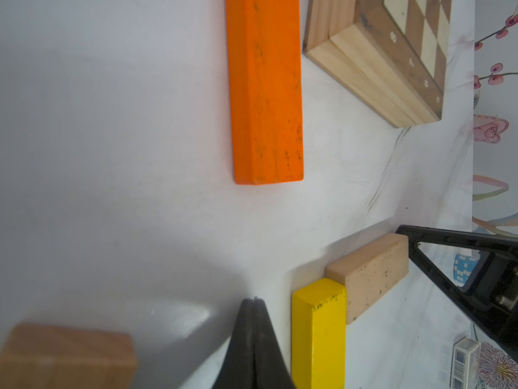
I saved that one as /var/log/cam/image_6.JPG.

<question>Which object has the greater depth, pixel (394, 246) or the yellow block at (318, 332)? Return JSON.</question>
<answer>{"estimate": "pixel (394, 246)"}</answer>
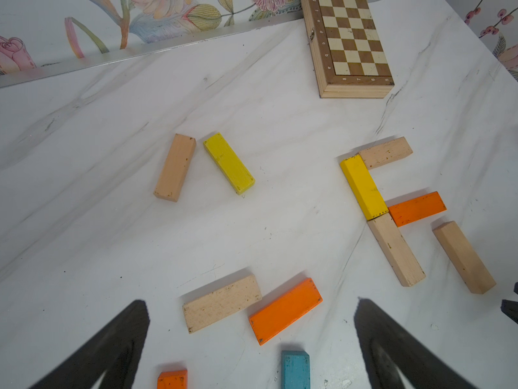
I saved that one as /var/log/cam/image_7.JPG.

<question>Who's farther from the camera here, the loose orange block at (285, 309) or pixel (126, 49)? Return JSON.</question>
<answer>{"estimate": "pixel (126, 49)"}</answer>
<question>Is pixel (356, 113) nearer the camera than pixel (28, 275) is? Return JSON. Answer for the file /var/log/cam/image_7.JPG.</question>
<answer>{"estimate": false}</answer>
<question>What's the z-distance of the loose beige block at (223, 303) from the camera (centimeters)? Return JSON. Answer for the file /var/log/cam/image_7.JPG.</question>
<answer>{"estimate_cm": 25}</answer>
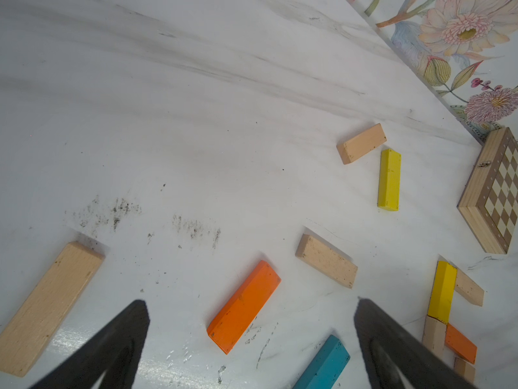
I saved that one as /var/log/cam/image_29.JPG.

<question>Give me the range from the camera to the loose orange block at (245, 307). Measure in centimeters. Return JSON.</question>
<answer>{"estimate_cm": 23}</answer>
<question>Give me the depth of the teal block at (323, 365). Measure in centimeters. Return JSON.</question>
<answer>{"estimate_cm": 26}</answer>
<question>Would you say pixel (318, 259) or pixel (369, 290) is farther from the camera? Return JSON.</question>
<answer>{"estimate": "pixel (369, 290)"}</answer>
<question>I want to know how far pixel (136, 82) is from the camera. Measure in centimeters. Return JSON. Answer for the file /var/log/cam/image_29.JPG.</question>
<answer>{"estimate_cm": 22}</answer>
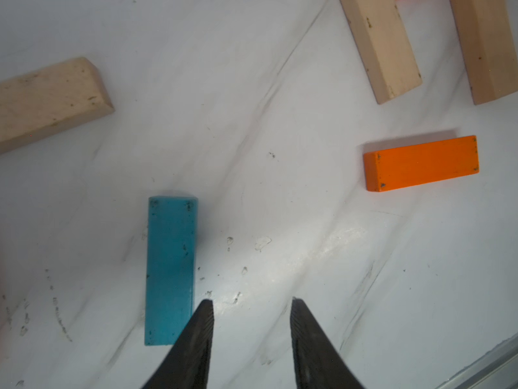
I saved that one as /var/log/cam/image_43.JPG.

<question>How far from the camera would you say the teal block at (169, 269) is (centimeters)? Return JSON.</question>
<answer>{"estimate_cm": 14}</answer>
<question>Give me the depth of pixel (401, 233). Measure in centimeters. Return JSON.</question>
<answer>{"estimate_cm": 18}</answer>
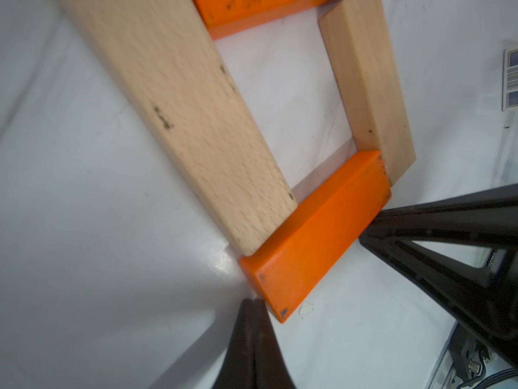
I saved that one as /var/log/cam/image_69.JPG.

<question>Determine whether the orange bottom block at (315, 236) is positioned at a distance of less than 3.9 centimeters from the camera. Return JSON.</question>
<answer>{"estimate": false}</answer>
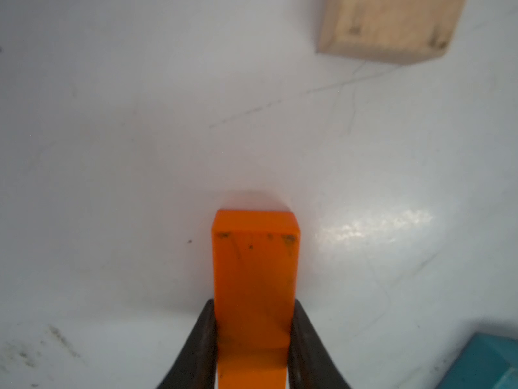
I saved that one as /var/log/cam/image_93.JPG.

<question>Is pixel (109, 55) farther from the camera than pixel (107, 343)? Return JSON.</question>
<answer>{"estimate": false}</answer>
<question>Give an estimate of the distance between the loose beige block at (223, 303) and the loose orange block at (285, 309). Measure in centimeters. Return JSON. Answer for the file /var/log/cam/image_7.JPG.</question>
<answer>{"estimate_cm": 7}</answer>
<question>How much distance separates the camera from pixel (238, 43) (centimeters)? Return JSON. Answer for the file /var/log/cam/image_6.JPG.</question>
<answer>{"estimate_cm": 8}</answer>
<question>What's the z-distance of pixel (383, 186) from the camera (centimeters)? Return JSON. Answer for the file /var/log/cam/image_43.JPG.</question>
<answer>{"estimate_cm": 16}</answer>
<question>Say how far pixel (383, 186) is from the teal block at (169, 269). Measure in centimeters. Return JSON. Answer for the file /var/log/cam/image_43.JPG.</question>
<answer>{"estimate_cm": 16}</answer>
